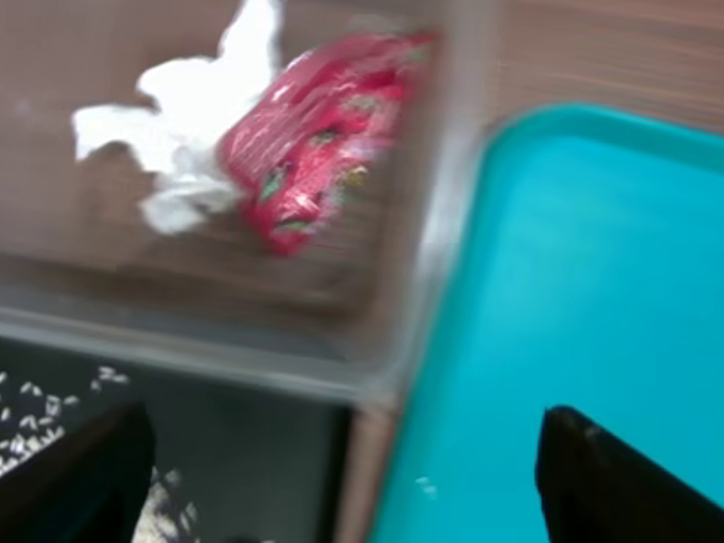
camera to the teal tray distance pls
[m] Round it. Format: JSON
Answer: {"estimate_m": 0.28}
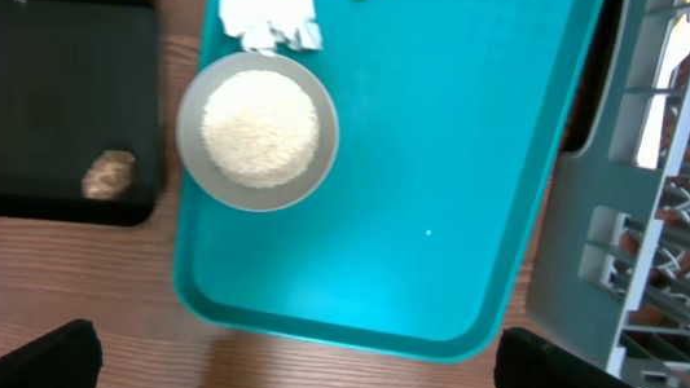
camera to the teal tray at [373, 269] distance pls
[m] Round it. Format: JSON
Answer: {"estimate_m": 0.39}
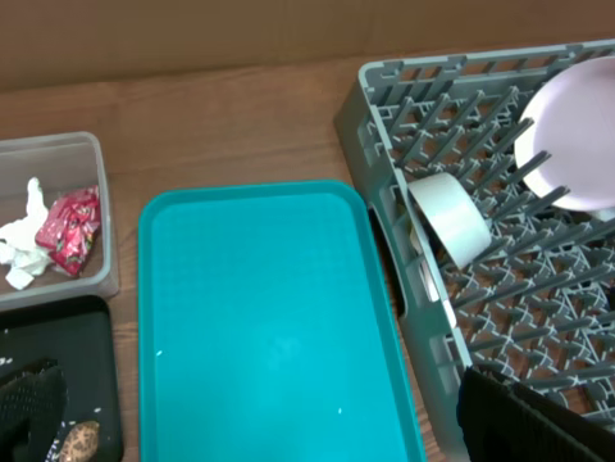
camera to the teal tray distance pls
[m] Round it. Format: JSON
Answer: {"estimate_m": 0.48}
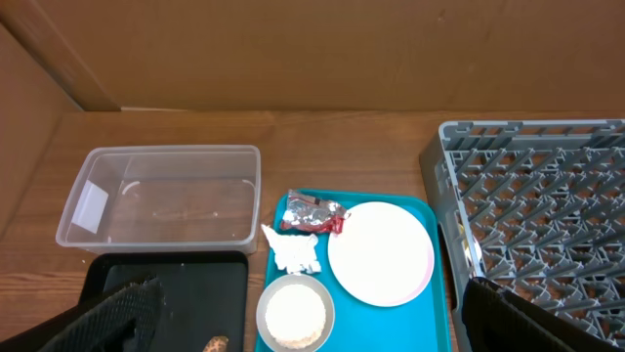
camera to the white plate at [381, 252] distance pls
[m] Round it. Format: JSON
Answer: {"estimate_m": 0.57}
